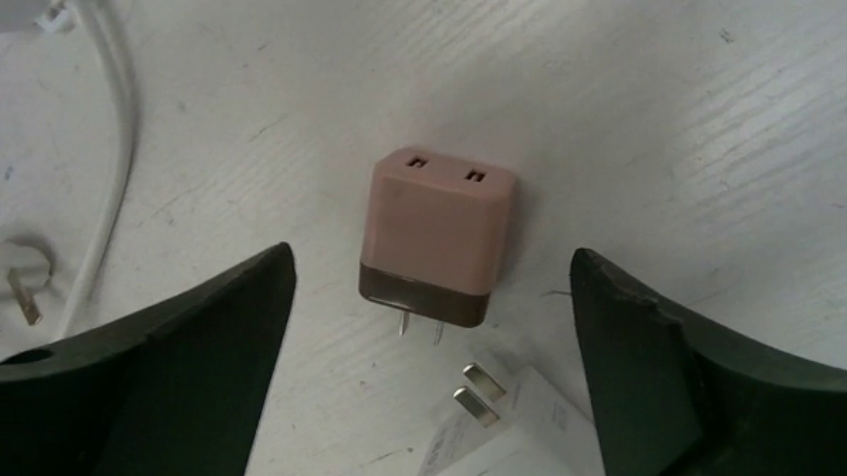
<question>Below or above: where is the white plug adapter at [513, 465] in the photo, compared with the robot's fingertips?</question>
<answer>Below.</answer>
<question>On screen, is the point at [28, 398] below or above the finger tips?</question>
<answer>Below.</answer>
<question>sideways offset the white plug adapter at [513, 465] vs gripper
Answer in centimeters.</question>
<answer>2.5 cm to the right.</answer>
